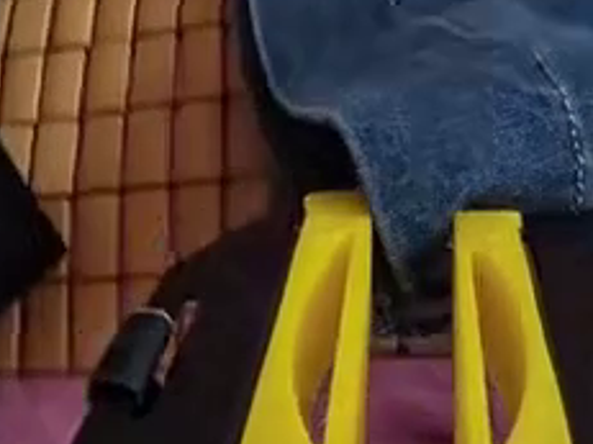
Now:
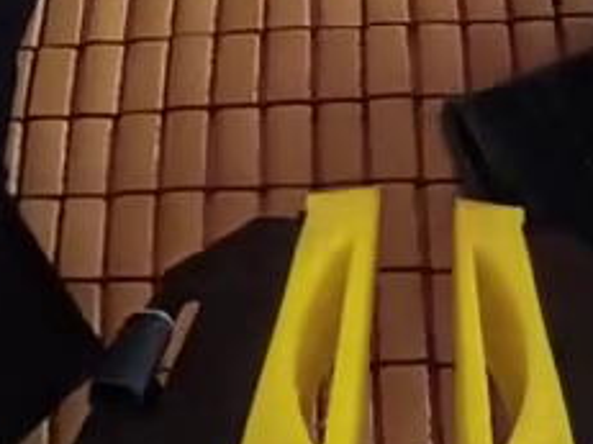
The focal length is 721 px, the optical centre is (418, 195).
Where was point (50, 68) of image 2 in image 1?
[28, 9]
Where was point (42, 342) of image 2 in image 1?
[10, 241]
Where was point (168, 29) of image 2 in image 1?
out of view
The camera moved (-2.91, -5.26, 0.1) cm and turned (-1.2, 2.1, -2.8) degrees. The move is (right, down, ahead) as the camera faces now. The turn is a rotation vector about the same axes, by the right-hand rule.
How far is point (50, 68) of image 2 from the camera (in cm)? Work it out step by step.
In image 1: (28, 9)
Lens distortion: too large to triangulate
Estimated depth ≈ 34.9 cm
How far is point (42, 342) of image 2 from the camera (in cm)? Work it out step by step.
In image 1: (10, 241)
Lens distortion: too large to triangulate
Estimated depth ≈ 25.2 cm
